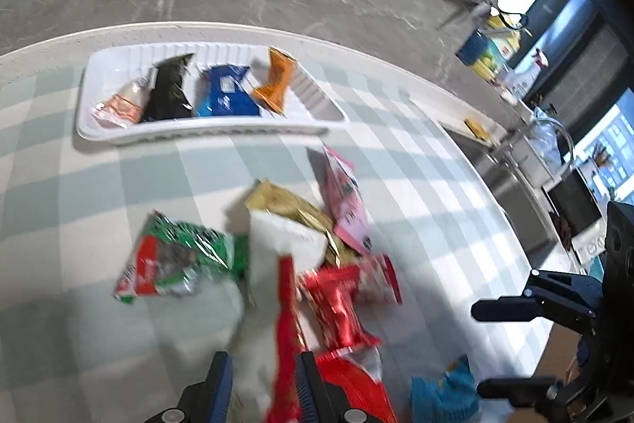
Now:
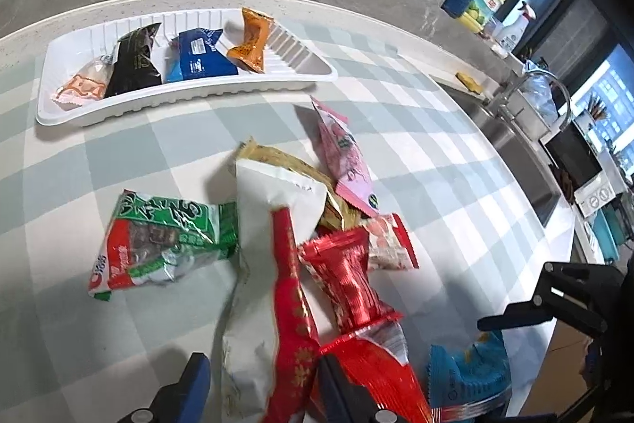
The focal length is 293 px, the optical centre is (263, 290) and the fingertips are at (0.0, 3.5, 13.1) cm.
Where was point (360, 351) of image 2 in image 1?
[341, 368]
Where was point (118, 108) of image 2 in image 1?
[151, 134]
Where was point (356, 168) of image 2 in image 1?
[355, 213]
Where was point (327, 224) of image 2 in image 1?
[325, 259]
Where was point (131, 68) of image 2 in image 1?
[166, 97]
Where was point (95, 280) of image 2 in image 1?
[122, 285]
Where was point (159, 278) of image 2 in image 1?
[179, 291]
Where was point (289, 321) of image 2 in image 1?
[287, 349]
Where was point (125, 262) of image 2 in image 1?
[151, 274]
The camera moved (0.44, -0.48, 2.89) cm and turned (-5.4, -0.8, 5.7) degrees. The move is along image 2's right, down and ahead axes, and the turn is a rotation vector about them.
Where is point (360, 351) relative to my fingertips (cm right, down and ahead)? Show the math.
Match in image 1: (341, 368)
Lens distortion: small
Without the rotation = (341, 368) rotated by (5.4, 0.8, -5.7) degrees = (350, 331)
Parallax in y = 331 - 351 = -20 px
Pixels from centre = 331 - 290 = 41 px
Depth = (focal length * move down - pixels from centre * move ahead) / parallax = (293 * (-0.48) - 41 * 2.89) / (-20) = (-140.64 - 118.49) / (-20) = -259.13 / (-20) = 13.0 cm
Right of the camera ≈ 4.5 cm
Down from the camera ≈ 2.9 cm
From the fingertips = (right, down, depth) - fingertips = (4.5, 2.9, 13.0) - (0.0, 3.5, 13.1) = (4.5, -0.6, -0.1) cm
Would closing now pinch that exact spot? maybe
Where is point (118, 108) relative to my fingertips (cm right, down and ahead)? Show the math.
Match in image 1: (151, 134)
Lens distortion: too large to triangulate
Depth by eye ≈ 17.1 cm
Right of the camera ≈ -11.0 cm
Down from the camera ≈ -13.8 cm
From the fingertips = (right, down, depth) - fingertips = (-11.0, -13.8, 17.1) - (0.0, 3.5, 13.1) = (-11.0, -17.3, 4.0) cm
Would closing now pinch that exact spot? no
